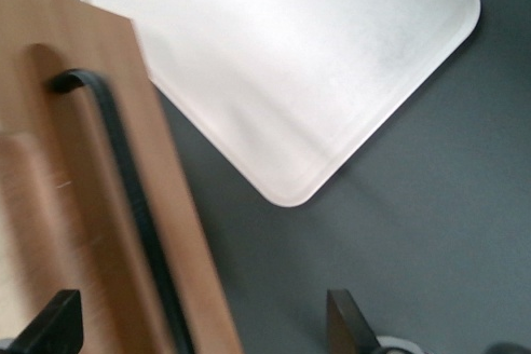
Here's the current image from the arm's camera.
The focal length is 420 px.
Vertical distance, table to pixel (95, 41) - 23.4cm
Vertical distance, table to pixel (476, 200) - 0.0cm
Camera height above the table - 43.2cm
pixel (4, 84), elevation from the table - 30.7cm
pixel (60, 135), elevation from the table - 28.5cm
